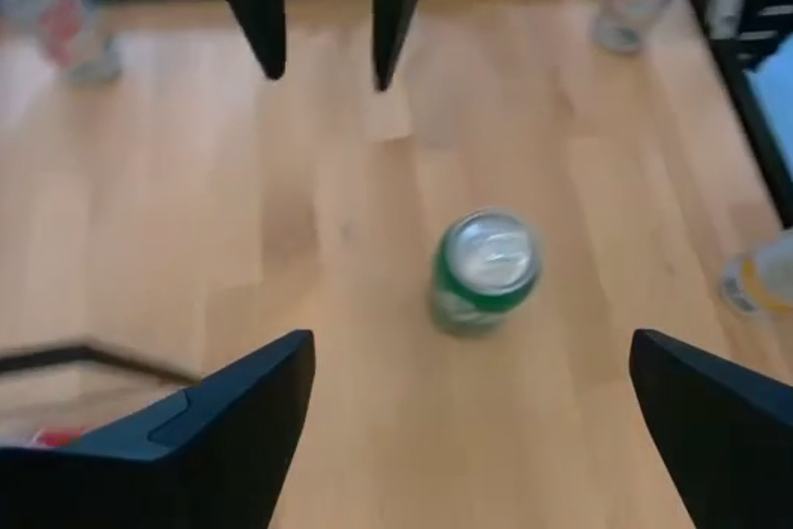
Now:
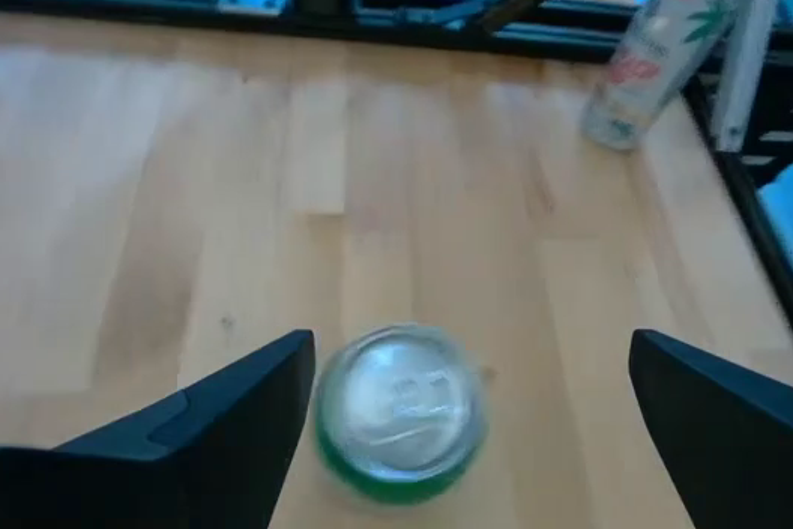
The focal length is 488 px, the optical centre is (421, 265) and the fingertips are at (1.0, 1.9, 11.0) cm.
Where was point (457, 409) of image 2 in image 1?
[526, 253]
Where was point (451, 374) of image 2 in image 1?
[520, 235]
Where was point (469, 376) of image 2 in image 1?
[530, 236]
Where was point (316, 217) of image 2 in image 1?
[389, 141]
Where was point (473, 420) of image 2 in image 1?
[536, 258]
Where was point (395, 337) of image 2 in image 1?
[482, 217]
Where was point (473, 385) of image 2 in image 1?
[534, 241]
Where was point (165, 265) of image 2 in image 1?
[292, 192]
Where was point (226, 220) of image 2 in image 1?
[325, 153]
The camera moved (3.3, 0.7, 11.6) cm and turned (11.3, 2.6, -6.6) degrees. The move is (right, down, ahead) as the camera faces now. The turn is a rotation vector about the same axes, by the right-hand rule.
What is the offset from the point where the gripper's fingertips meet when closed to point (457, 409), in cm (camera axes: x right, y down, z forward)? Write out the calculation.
Same point in image 1: (526, 253)
Lens distortion: small
Corrected for the turn = (526, 253) rotated by (-11.3, -2.6, 6.6) degrees = (500, 361)
Disparity in y = 361 - 409 = -48 px
Pixels from centre = 361 - 265 = 96 px
Depth = (focal length * move down - pixels from centre * move ahead) / disparity = (488 * 0.7 - 96 * 11.6) / (-48) = (341.6 - 1113.6) / (-48) = -772 / (-48) = 16.1 cm
Right of the camera = (x - centre x) * depth / focal length = (457 - 421) * 16.1 / 488 = 1.2 cm
Down from the camera = (y - centre y) * depth / focal length = (409 - 265) * 16.1 / 488 = 4.8 cm
From the fingertips = (right, down, depth) - fingertips = (1.2, 4.8, 16.1) - (1.0, 1.9, 11.0) = (0.2, 2.9, 5.1) cm
If I closed now, would that point be between the fingertips? no
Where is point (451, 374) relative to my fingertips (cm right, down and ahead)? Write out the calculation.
Same point in image 1: (520, 235)
Lens distortion: small
Corrected for the turn = (520, 235) rotated by (-11.3, -2.6, 6.6) degrees = (495, 342)
Disparity in x = 495 - 451 = 44 px
Pixels from centre = 495 - 421 = 74 px
Depth = (focal length * move right - pixels from centre * move ahead) / disparity = (488 * 3.3 - 74 * 11.6) / 44 = (1610.4 - 858.4) / 44 = 752 / 44 = 17.1 cm
Right of the camera = (x - centre x) * depth / focal length = (451 - 421) * 17.1 / 488 = 1.1 cm
Down from the camera = (y - centre y) * depth / focal length = (374 - 265) * 17.1 / 488 = 3.8 cm
From the fingertips = (right, down, depth) - fingertips = (1.1, 3.8, 17.1) - (1.0, 1.9, 11.0) = (0.1, 1.9, 6.1) cm
If I closed now, would that point be between the fingertips? no
